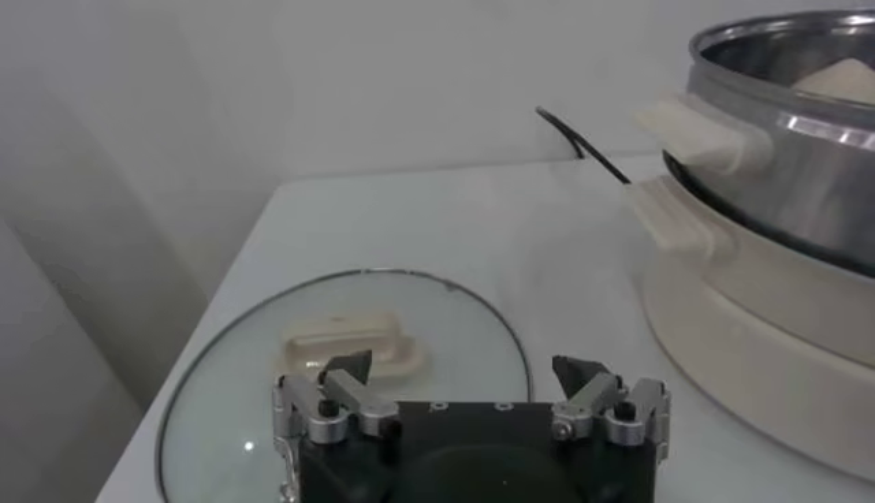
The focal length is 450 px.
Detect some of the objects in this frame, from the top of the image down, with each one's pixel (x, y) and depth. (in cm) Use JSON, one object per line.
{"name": "metal steamer pot", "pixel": [789, 166], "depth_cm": 23.1}
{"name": "glass pot lid", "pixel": [431, 338], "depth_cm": 39.8}

